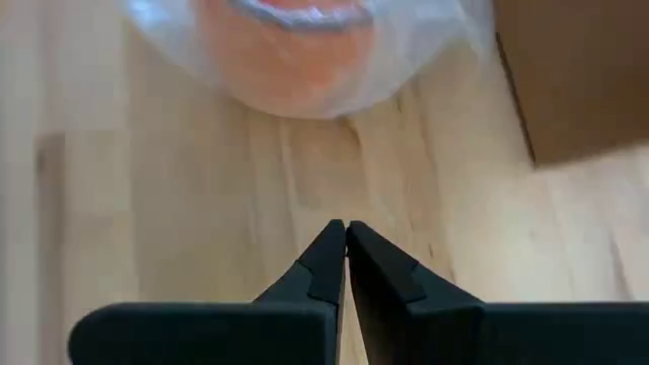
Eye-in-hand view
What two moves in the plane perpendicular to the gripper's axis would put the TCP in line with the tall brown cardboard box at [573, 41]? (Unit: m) 0.158 m right and 0.068 m up
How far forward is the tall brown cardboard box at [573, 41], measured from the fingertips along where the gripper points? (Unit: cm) approximately 14.4 cm
